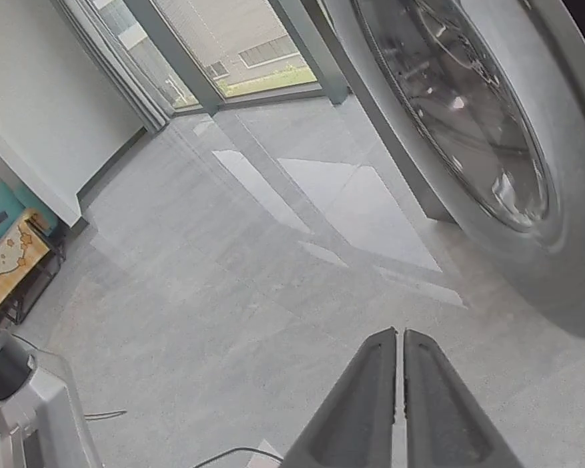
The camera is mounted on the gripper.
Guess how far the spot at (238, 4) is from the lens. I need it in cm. 164.9 cm, roughly.
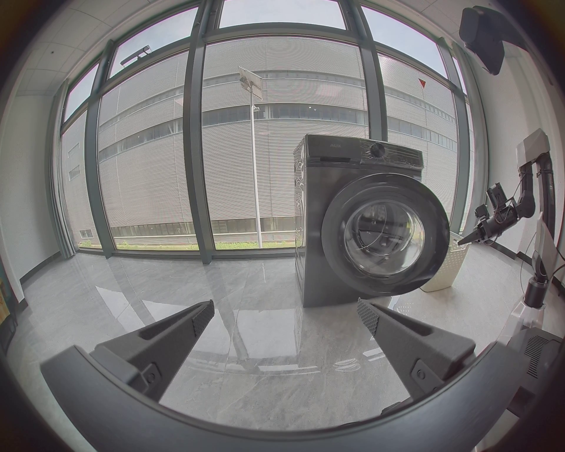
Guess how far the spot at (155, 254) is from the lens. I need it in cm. 127.2 cm, roughly.
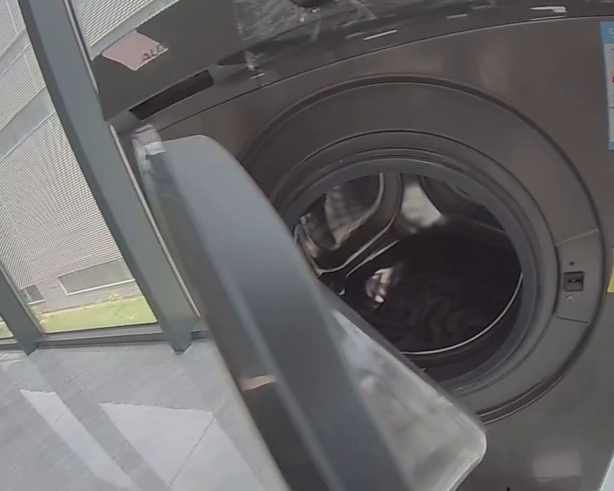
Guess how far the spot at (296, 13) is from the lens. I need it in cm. 31.5 cm, roughly.
